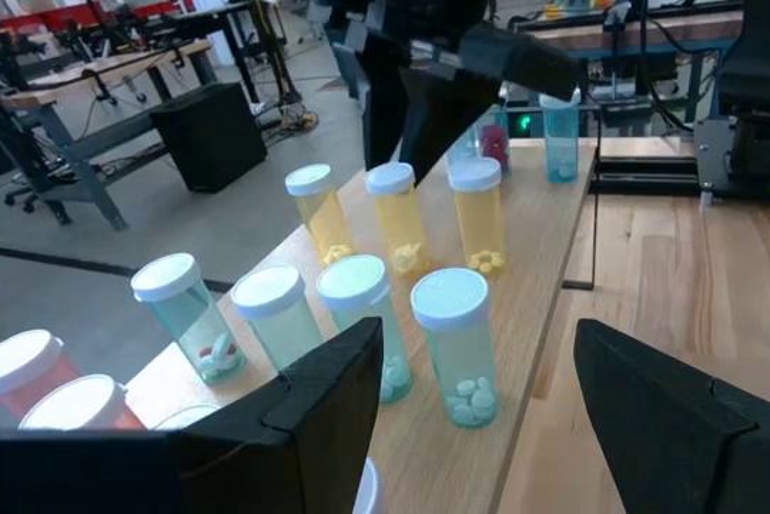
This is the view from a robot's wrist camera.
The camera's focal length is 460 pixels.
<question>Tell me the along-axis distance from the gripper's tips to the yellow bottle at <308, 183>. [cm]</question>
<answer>15.7 cm</answer>
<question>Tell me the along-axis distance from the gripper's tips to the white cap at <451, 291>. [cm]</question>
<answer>4.5 cm</answer>
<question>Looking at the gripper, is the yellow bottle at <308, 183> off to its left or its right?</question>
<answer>Left</answer>
